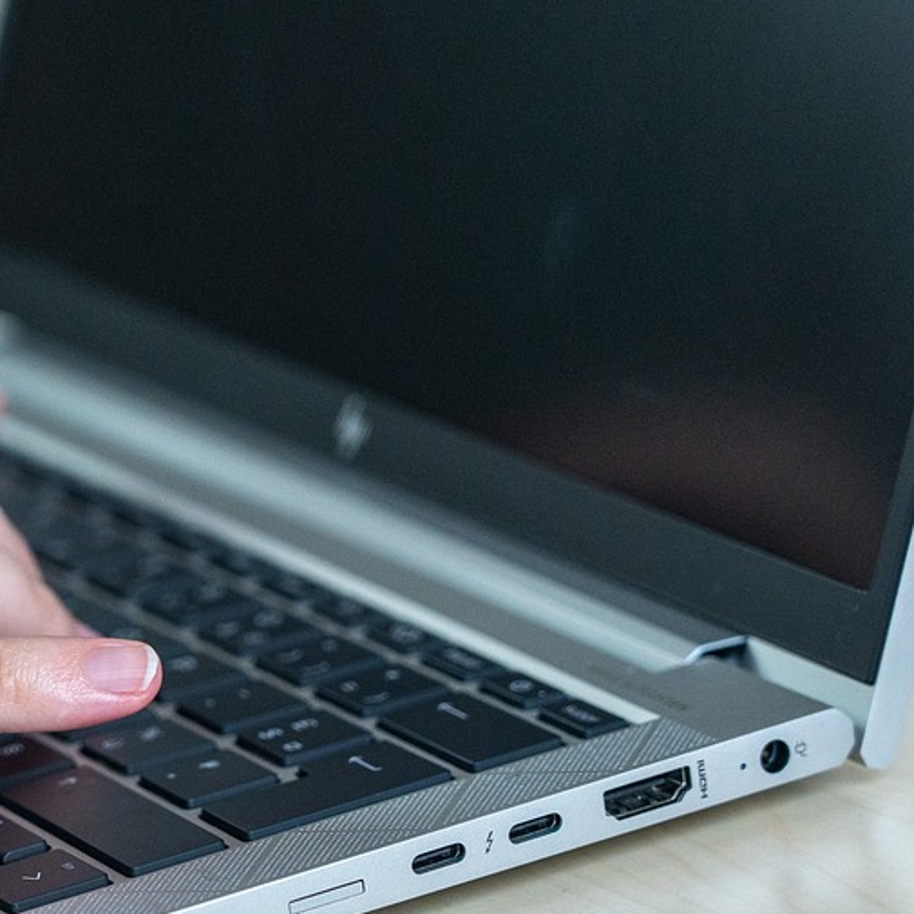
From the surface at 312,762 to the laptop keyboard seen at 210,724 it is 2.1 cm.
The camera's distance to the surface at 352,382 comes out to 57.1 cm.
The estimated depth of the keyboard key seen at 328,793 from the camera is 45.5 cm.
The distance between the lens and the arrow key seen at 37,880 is 43.5 cm.
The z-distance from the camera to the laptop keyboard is 48.3 cm.
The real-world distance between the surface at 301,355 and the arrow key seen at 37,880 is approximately 17.5 cm.
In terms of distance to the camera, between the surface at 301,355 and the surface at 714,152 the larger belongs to the surface at 301,355.
